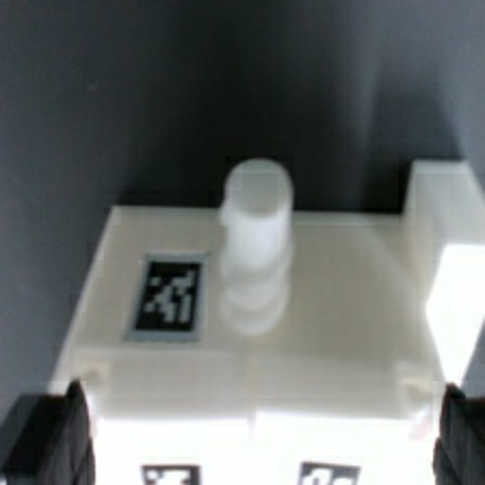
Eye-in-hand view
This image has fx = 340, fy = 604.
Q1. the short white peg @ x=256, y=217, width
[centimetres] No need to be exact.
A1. 2 centimetres

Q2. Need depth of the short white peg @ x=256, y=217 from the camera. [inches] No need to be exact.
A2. 4 inches

